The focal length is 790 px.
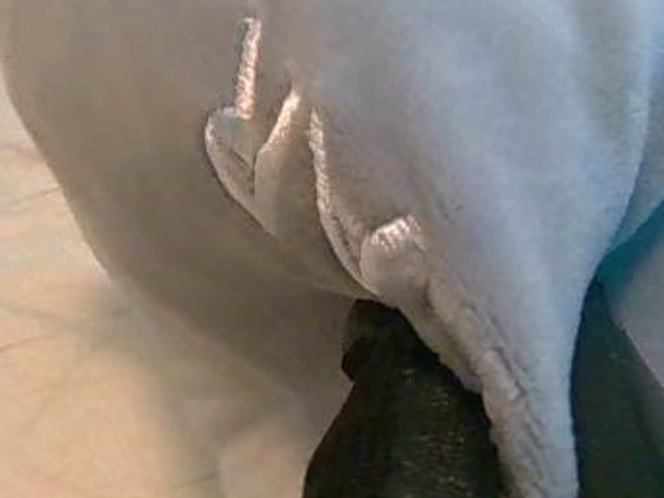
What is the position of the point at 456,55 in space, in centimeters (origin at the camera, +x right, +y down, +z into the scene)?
(1.2, -1.8, 7.1)

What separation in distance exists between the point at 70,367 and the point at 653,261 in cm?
36.6

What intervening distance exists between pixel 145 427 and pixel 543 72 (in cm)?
33.7

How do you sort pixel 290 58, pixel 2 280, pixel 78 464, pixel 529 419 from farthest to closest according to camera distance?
pixel 2 280 → pixel 78 464 → pixel 290 58 → pixel 529 419

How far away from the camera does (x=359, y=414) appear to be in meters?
0.065

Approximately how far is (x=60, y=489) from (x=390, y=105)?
1.072ft

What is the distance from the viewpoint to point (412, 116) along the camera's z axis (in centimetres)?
6.9

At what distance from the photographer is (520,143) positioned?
69 millimetres

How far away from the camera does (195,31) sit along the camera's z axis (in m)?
0.102

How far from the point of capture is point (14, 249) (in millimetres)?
507

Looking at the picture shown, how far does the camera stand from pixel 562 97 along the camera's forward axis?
0.073 meters

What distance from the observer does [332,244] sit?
7.7cm

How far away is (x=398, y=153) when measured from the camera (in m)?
0.069

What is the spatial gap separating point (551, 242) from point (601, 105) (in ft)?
0.063

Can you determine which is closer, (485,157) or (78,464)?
(485,157)

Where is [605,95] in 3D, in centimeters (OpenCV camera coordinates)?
(2.8, -1.6, 7.6)

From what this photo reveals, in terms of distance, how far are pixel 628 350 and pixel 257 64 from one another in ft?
0.163

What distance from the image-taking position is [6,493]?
349 millimetres

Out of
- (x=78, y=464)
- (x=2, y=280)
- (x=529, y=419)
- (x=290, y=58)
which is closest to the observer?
(x=529, y=419)

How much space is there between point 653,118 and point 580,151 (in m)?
0.018

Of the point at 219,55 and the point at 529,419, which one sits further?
the point at 219,55

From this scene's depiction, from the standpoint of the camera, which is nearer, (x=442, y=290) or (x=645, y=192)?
(x=442, y=290)

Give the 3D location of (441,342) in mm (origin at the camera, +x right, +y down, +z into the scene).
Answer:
(9, 8, 66)
